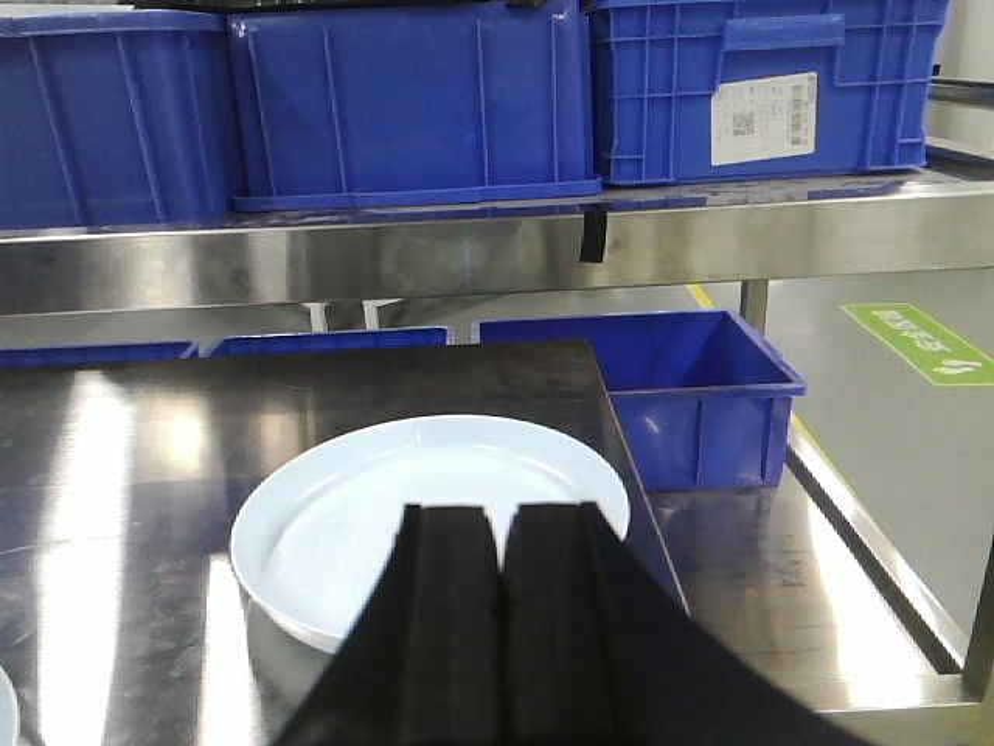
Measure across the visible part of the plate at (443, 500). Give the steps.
Real span ≈ 18.5 cm
Endpoints: (240, 581), (584, 445)
Apparent span = √((584 − 240)² + (581 − 445)²) = 370 px
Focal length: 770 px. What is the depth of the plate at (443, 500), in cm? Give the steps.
Distance = focal length × real span ÷ apparent span = 770 × 18.5 ÷ 370 = 38.5 cm
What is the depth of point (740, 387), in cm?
114.7
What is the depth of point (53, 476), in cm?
46.0
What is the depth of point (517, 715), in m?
0.076
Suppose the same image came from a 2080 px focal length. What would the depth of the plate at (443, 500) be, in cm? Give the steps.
Distance = focal length × real span ÷ apparent span = 2080 × 18.5 ÷ 370 = 104.0 cm
